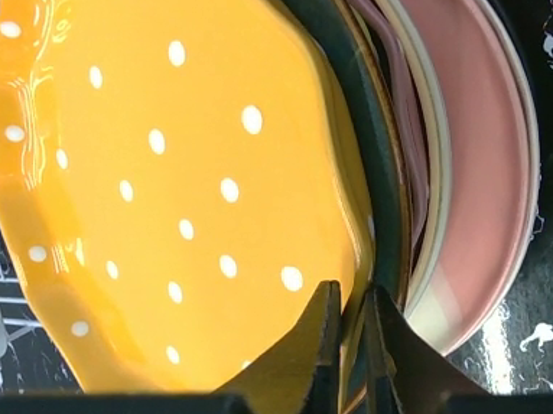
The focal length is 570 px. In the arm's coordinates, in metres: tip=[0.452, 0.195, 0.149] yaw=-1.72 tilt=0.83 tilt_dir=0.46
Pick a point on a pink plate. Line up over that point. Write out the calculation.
Pink plate: at (487, 235)
Spot straight below the gripper: (472, 229)
Error right in the picture ≈ 0.006 m
Error up in the picture ≈ -0.002 m
Picture right, in the arm's axes = (cos(yaw), sin(yaw)) = (cos(-1.72), sin(-1.72)) = (-0.149, -0.989)
Picture up, in the arm's axes = (-sin(yaw), cos(yaw)) = (0.989, -0.149)
Move = error right * picture right + error up * picture up = 0.006 * (-0.149, -0.989) + (-0.002) * (0.989, -0.149) = (-0.003, -0.006) m
Goal = tip + move = (0.452, 0.195) + (-0.003, -0.006) = (0.449, 0.189) m
Length of the move = sqrt((-0.003)^2 + (-0.006)^2) = 0.007 m
Lined up before the move (within 0.02 m)? 0.007 < 0.02, so yes
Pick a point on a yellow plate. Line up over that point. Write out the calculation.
Yellow plate: at (175, 179)
Spot straight below the gripper: (472, 229)
Error right in the picture ≈ -0.072 m
Error up in the picture ≈ 0.025 m
Picture right, in the arm's axes = (cos(yaw), sin(yaw)) = (cos(-1.72), sin(-1.72)) = (-0.149, -0.989)
Picture up, in the arm's axes = (-sin(yaw), cos(yaw)) = (0.989, -0.149)
Move = error right * picture right + error up * picture up = -0.072 * (-0.149, -0.989) + 0.025 * (0.989, -0.149) = (0.035, 0.067) m
Goal = tip + move = (0.452, 0.195) + (0.035, 0.067) = (0.487, 0.262) m
Length of the move = sqrt(0.035^2 + 0.067^2) = 0.076 m
Lined up before the move (within 0.02 m)? 0.076 >= 0.02, so no
